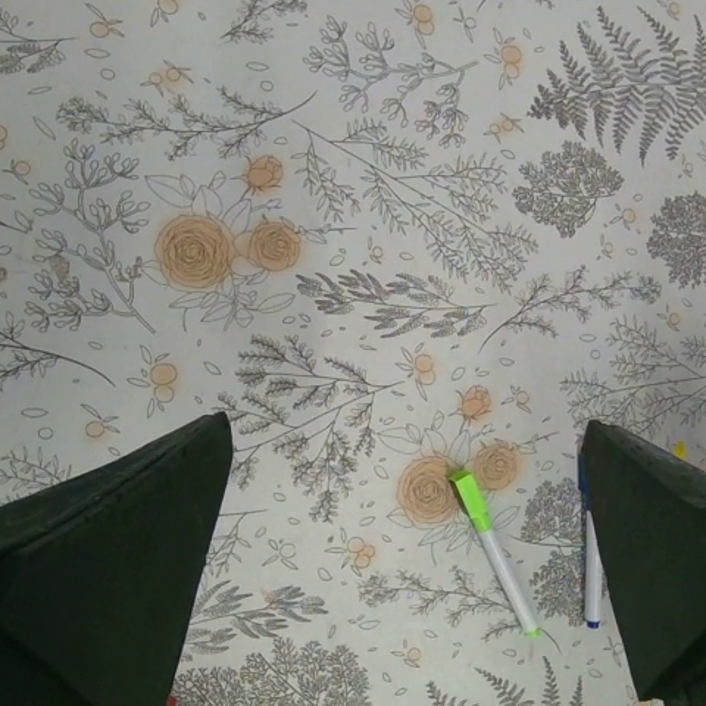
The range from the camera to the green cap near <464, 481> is 0.35 m.
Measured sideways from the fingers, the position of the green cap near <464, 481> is 0.03 m to the right.
